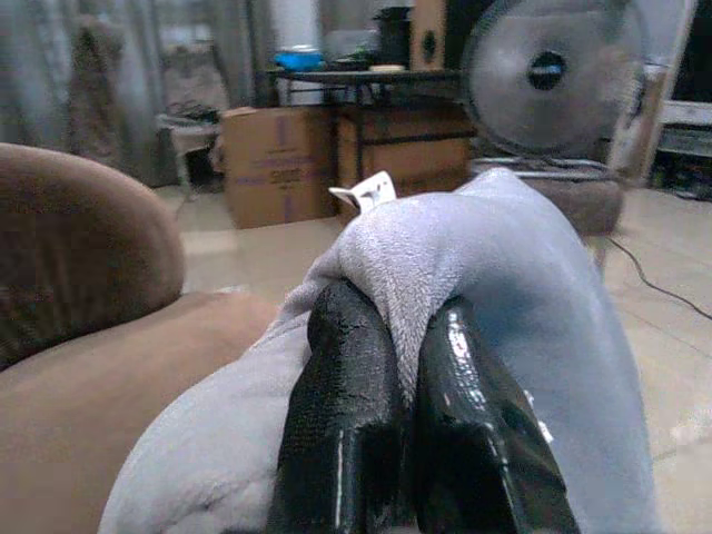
Please report the distance between the lens and the spot at 339,326. [centimetres]
Answer:
About 7.0 cm
Does the spot at 526,299 or the spot at 70,254 sit farther from the camera?
Answer:
The spot at 70,254
what is distance between the spot at 427,385 and the spot at 70,254
[centimetres]
Answer:
About 74.3 cm
is the spot at 520,187 behind the spot at 427,385 depth-wise
Reply YES or NO.
Answer:
YES
depth from camera for the spot at 56,398
[centimetres]
Answer:
About 53.1 cm
Please tell me the depth of the spot at 118,185 as seen from the camera. [centimetres]
Answer:
About 71.3 cm
Could you tell me how far apart the spot at 526,299 and the spot at 520,187 really are in centimetres?
Answer:
About 7.7 cm
